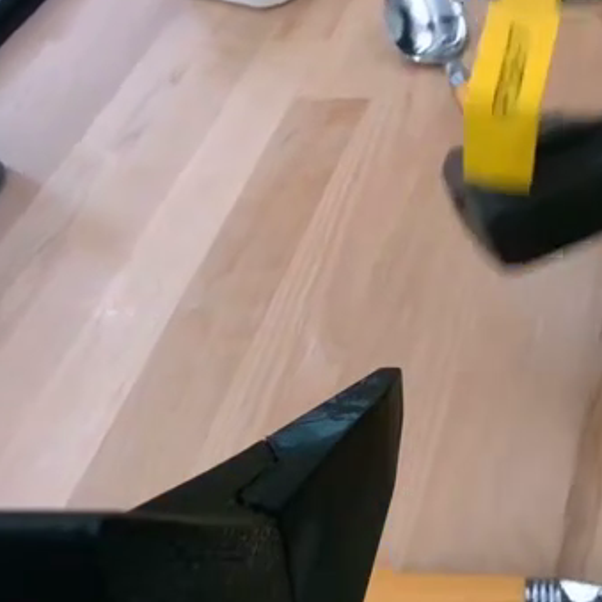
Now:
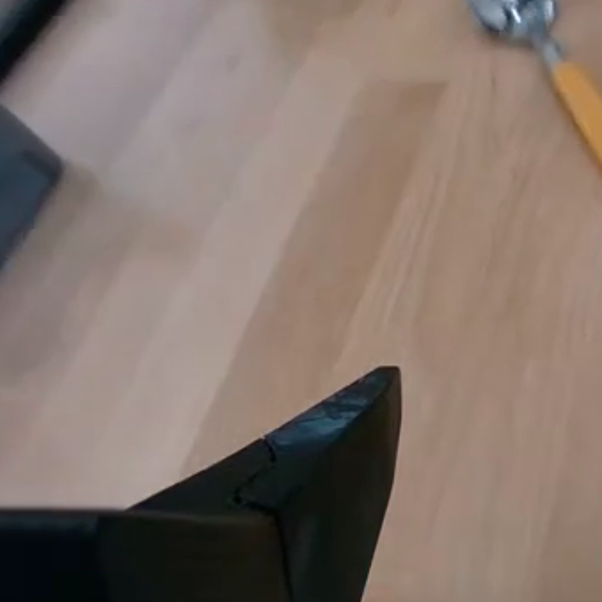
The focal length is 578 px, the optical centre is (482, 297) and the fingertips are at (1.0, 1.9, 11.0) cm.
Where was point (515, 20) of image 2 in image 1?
[429, 47]
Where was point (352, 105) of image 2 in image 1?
[283, 118]
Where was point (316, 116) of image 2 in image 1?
[249, 127]
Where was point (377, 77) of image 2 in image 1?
[307, 94]
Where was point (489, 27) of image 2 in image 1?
[406, 52]
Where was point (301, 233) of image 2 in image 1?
[227, 231]
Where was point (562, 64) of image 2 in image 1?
[466, 84]
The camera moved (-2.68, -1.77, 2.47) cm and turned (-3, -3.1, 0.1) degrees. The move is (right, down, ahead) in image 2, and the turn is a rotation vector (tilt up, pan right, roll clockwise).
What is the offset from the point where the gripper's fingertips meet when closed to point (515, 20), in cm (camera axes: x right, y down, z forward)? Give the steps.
Same point in image 1: (429, 47)
Lens distortion: small
Corrected for the turn = (429, 47) rotated by (3, 3.1, -0.1) degrees = (459, 11)
Parallax in x = 459 − 515 = -56 px
Pixels from centre = 459 − 482 = -23 px
Depth = (focal length × move right − pixels from centre × move ahead) ÷ parallax = (578 × (-2.68) − (-23) × 2.47) ÷ (-56) = (-1549.04 − (-56.81)) ÷ (-56) = -1492.23 ÷ (-56) = 26.6 cm
Right of the camera ≈ 1.6 cm
Down from the camera ≈ -12.9 cm
Offset = (right, down, depth) − fingertips = (1.6, -12.9, 26.6) − (1.0, 1.9, 11.0) = (0.6, -14.8, 15.6) cm
Is that point where the fingertips would close? no
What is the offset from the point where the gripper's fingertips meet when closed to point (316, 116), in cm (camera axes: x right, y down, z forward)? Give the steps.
Same point in image 1: (249, 127)
Lens distortion: small, but the shift is too small to rely on once the turn is undone
Depth ≈ 28.9 cm
Right of the camera = (x − centre x) × depth ÷ focal length = (316 − 482) × 28.9 ÷ 578 = -8.3 cm
Down from the camera = (y − centre y) × depth ÷ focal length = (116 − 297) × 28.9 ÷ 578 = -9.0 cm
Offset = (right, down, depth) − fingertips = (-8.3, -9.0, 28.9) − (1.0, 1.9, 11.0) = (-9.3, -10.9, 17.9) cm
Is that point where the fingertips would close? no
